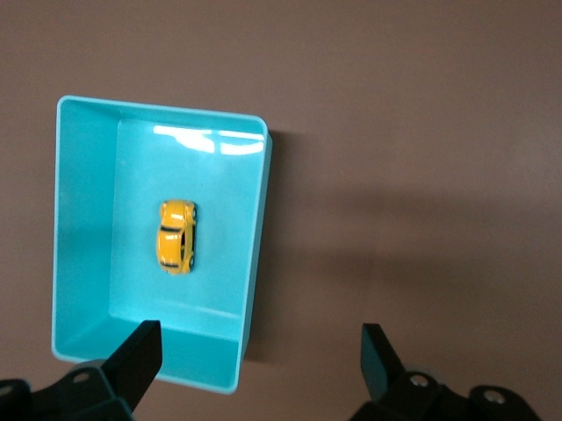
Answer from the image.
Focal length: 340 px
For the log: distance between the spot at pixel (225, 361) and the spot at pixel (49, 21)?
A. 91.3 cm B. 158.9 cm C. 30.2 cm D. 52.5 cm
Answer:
D. 52.5 cm
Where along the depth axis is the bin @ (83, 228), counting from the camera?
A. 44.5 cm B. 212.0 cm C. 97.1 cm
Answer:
A. 44.5 cm
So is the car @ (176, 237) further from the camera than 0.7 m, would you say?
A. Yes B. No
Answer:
B. No
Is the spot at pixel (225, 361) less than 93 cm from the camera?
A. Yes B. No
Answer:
A. Yes
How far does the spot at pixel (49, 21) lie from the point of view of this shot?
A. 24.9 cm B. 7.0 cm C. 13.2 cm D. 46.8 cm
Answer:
D. 46.8 cm
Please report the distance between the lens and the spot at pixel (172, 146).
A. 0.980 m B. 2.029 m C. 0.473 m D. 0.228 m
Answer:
C. 0.473 m
